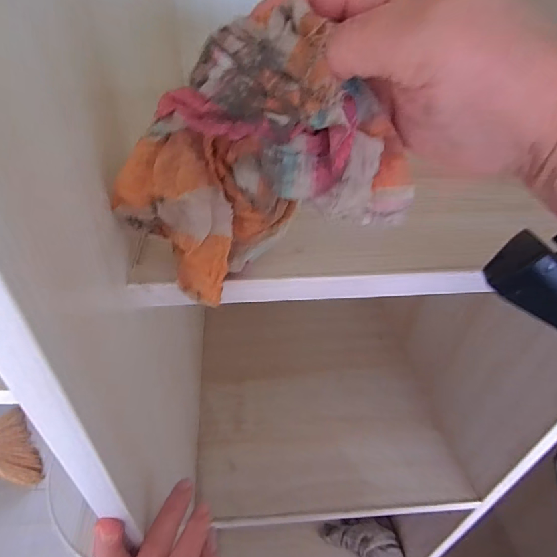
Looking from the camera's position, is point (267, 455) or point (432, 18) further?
point (267, 455)

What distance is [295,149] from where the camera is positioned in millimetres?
178

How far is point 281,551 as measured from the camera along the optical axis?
0.862 metres

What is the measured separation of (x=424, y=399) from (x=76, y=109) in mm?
652

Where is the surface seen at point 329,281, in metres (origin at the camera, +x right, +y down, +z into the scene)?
(0.032, 0.003, 0.251)

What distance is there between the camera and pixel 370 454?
0.584m

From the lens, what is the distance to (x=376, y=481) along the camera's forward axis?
55.1 centimetres

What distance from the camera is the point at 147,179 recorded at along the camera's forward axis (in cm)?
19.2

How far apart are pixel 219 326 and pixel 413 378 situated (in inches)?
14.76

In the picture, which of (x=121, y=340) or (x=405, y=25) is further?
(x=121, y=340)

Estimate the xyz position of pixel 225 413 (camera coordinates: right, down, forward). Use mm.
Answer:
(-89, 224, 624)

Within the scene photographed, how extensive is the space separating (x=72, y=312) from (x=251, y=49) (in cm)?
12.8

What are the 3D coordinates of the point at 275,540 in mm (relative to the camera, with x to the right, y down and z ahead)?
(-9, 606, 867)

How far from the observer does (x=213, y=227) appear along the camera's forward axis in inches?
8.36

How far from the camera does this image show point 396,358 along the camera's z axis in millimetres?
805

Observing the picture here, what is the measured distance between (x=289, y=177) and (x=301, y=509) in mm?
492

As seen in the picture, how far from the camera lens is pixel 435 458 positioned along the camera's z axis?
0.587 meters

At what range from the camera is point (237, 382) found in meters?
0.679

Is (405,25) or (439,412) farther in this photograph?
(439,412)

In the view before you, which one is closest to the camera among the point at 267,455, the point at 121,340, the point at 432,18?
the point at 432,18

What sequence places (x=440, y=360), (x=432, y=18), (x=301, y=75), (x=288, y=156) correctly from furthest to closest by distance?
(x=440, y=360), (x=288, y=156), (x=301, y=75), (x=432, y=18)

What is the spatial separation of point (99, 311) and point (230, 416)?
48.4cm

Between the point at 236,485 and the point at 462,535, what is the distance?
1.210 ft
